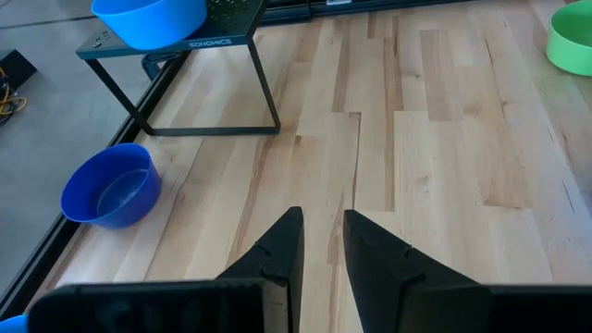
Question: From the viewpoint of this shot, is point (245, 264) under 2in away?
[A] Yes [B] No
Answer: B

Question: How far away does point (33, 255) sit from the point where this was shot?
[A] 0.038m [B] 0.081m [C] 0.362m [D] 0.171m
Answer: C

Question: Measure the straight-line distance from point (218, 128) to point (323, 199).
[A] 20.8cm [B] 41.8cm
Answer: A

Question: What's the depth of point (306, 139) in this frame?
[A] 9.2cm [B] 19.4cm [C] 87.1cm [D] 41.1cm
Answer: D

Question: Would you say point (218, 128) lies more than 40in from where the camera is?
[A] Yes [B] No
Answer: B

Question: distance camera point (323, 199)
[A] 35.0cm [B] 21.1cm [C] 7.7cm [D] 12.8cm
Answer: A

